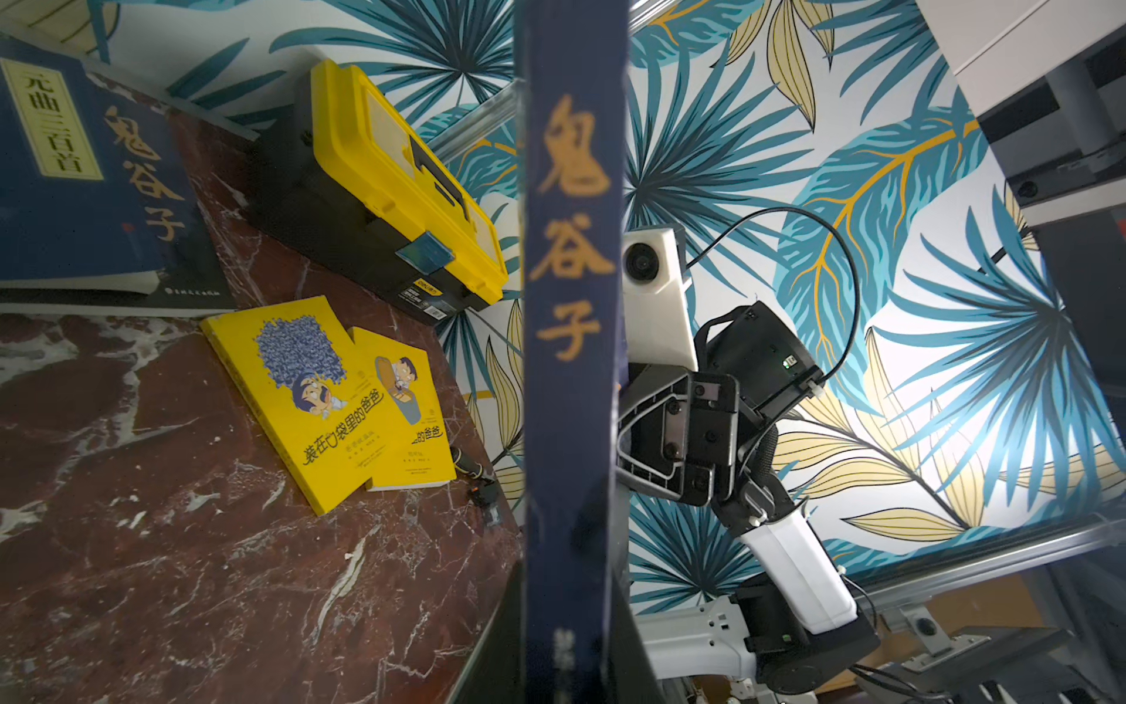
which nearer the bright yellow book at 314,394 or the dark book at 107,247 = dark book
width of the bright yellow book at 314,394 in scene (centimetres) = 14
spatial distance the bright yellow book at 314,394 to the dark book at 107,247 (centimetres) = 20
